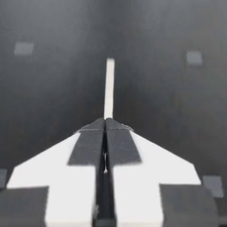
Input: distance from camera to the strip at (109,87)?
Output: About 35.0 centimeters from the camera.
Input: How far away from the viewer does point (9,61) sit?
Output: 36.2 centimeters, roughly.
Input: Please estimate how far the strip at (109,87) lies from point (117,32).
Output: Best guess: 8.4 centimeters.
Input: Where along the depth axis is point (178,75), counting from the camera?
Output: Looks like 36.0 centimeters.
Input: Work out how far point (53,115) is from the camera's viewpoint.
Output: Roughly 33.1 centimeters from the viewpoint.
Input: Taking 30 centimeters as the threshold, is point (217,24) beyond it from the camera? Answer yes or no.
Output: Yes
